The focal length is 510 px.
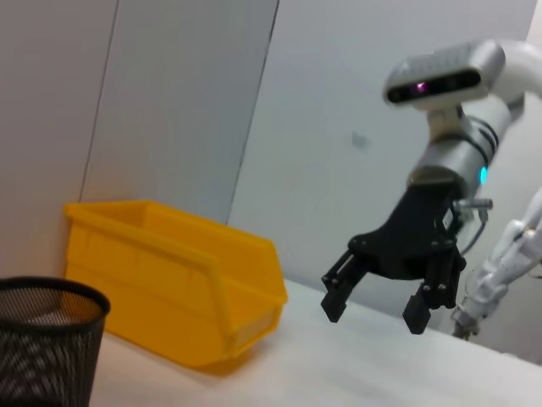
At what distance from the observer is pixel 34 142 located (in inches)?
18.90

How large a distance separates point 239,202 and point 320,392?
463 millimetres

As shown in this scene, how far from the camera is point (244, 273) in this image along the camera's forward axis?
23.56 inches

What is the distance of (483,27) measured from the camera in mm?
775

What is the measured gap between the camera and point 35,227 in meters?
0.509

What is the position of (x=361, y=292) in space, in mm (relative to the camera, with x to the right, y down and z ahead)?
(159, 145, 862)

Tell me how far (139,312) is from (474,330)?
1807mm

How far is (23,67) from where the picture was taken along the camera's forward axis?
0.448 meters

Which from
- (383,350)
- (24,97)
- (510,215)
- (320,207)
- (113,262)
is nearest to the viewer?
(24,97)

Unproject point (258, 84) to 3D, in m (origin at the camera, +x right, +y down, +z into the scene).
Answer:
(-0.012, -0.211, 0.895)

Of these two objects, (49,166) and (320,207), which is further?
(320,207)

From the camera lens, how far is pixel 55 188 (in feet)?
1.703

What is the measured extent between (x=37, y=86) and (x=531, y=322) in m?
2.489

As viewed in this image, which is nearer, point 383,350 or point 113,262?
point 113,262

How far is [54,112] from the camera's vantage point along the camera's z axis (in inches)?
19.36

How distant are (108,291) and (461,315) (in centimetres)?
179.7

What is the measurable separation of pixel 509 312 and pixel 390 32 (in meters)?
2.025

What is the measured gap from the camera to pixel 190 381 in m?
0.482

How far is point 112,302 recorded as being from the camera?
1.733 feet

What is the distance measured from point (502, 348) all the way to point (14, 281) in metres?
2.544

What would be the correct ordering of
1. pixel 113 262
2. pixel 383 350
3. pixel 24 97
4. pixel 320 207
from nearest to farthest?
1. pixel 24 97
2. pixel 113 262
3. pixel 383 350
4. pixel 320 207

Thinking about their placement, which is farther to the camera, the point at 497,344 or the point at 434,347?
the point at 497,344

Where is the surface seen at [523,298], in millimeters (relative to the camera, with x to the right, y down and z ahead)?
(1189, 429, 2403)
